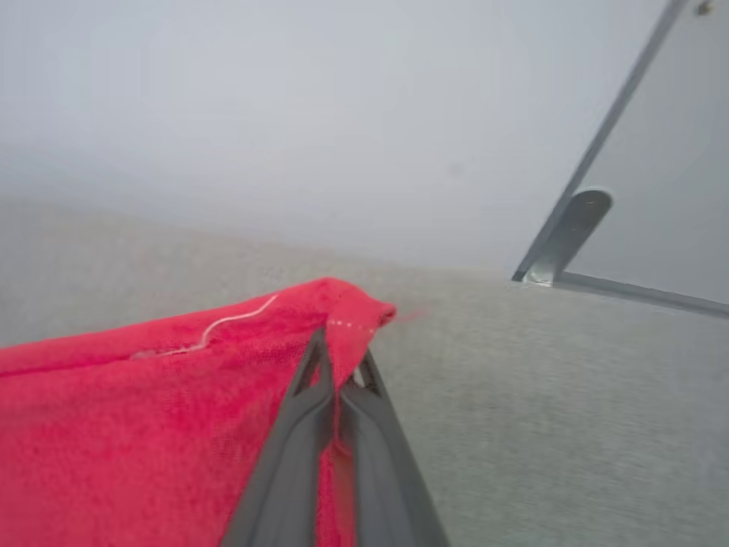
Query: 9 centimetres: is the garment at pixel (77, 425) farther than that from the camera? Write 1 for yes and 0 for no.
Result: 1
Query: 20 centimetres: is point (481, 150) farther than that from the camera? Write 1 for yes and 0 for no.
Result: 1
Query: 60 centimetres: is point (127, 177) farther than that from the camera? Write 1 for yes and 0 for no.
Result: 0
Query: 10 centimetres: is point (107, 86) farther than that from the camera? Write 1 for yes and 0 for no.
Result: 1
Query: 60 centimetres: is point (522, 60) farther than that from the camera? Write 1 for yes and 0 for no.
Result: 0
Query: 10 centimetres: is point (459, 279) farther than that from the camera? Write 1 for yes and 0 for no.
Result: 1
